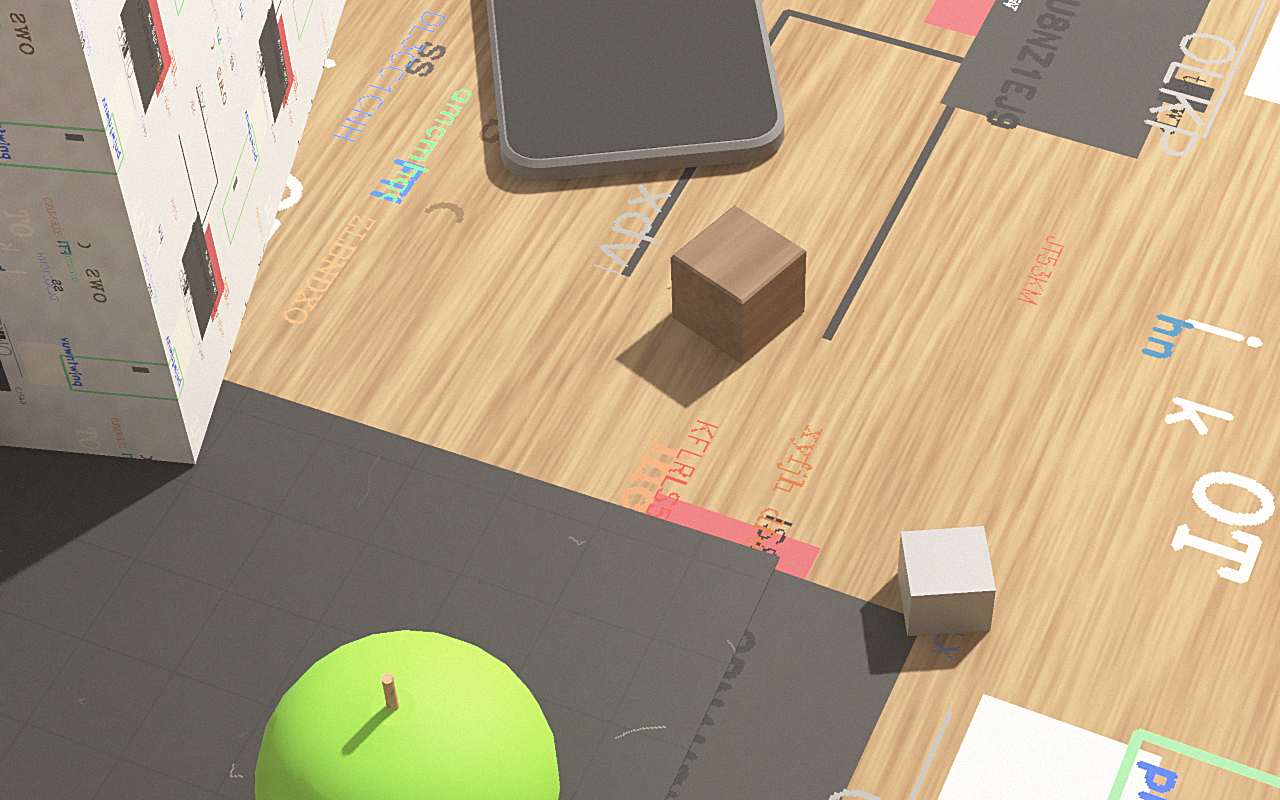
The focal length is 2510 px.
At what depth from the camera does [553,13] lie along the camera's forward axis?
2.300 ft

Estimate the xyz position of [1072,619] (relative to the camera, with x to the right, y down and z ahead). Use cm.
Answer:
(9.9, 5.0, 57.5)

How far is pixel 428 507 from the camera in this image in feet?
1.972

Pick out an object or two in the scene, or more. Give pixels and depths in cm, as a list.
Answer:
- block (946, 581): 56.4 cm

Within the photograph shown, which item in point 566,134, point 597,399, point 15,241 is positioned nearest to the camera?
point 15,241

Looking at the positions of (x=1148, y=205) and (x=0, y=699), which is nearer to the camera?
(x=0, y=699)

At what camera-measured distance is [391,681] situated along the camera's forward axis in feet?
1.602

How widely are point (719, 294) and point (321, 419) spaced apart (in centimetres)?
10.3

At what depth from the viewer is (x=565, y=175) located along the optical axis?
66.8cm

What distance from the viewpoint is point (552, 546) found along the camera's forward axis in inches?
23.33

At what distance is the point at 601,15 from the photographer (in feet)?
2.297

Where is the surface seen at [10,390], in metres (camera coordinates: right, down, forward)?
(-0.150, -0.002, 0.598)

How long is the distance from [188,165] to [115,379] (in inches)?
2.10

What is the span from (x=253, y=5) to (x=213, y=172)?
49 mm

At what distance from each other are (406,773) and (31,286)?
0.156 meters

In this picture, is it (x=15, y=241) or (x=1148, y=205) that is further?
(x=1148, y=205)

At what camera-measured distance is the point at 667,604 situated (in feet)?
1.906

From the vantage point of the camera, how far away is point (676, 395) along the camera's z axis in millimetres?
622
